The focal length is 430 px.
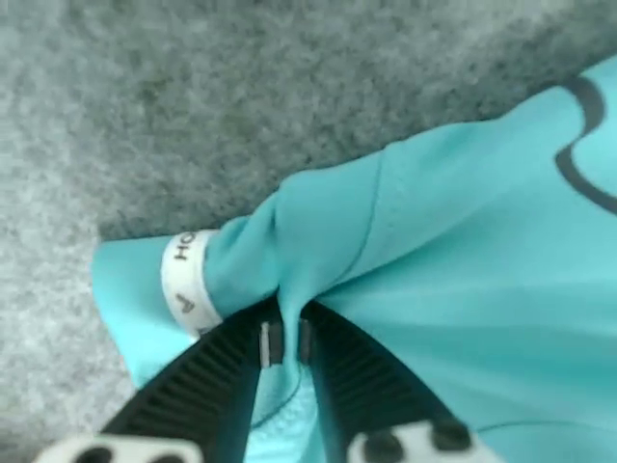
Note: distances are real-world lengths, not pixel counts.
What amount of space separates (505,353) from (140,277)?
97 millimetres

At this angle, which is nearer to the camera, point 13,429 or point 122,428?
point 122,428

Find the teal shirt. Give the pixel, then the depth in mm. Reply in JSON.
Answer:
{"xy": [463, 288], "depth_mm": 108}

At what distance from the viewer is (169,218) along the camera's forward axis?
0.336ft

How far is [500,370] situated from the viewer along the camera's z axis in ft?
0.396

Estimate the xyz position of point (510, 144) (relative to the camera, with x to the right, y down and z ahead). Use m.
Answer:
(0.043, -0.019, 0.092)

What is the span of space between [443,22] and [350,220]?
44 millimetres

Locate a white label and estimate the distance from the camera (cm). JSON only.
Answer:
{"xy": [184, 285], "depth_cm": 10.4}

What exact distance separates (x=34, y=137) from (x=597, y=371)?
0.493 feet

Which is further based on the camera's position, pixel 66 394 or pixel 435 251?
pixel 66 394

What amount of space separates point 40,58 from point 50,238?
0.041 m

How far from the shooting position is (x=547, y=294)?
0.108m

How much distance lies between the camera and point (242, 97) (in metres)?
0.090

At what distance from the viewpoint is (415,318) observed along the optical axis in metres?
0.114

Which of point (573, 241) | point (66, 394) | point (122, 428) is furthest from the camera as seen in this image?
point (66, 394)

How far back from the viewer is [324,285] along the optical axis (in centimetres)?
10.6

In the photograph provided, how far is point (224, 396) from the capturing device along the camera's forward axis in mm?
89

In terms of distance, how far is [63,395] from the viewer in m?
0.127

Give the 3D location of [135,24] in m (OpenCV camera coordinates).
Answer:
(-0.032, -0.039, 0.082)
